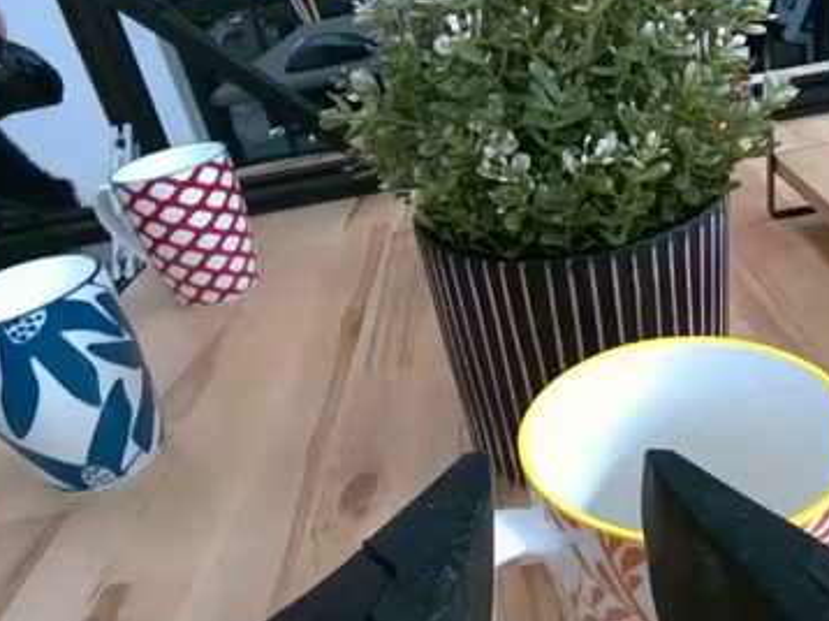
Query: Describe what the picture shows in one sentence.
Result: A dark gripper reaches toward a yellow-rimmed mug on a wooden table, with a leafy plant in a striped pot and two other patterned mugs nearby.
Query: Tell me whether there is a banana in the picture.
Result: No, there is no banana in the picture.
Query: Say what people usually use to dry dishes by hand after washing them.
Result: People usually use a dish towel to dry dishes by hand.
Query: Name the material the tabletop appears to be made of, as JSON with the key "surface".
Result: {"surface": "wood"}
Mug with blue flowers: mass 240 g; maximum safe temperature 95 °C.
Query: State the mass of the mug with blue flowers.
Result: The mass of the mug with blue flowers is 240 g.
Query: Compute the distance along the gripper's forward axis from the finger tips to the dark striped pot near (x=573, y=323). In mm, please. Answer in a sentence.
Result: Projected onto the approach axis, the distance from the fingertips to the dark striped pot near (x=573, y=323) comes to 167 mm.
